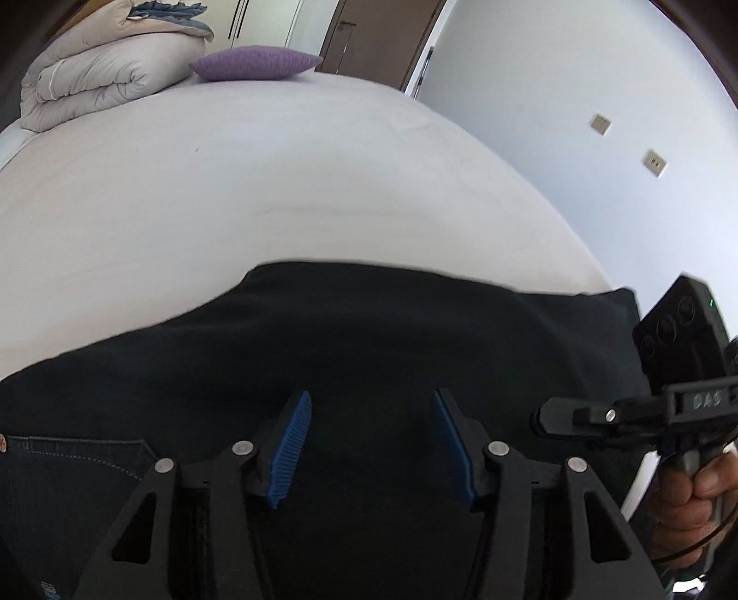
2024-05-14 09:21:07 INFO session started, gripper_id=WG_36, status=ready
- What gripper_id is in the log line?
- The gripper_id in the log line is WG_36.
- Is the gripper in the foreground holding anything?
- No, its jaws are open with nothing gripped between them.
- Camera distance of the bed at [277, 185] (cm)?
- 24.6 centimeters
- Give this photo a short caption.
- Dark garment on a bed
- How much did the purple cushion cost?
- I can't tell the purple cushion's price from the photo.
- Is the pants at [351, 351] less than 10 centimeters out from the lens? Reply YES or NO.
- NO
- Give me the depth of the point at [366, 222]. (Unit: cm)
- 24.0 centimeters
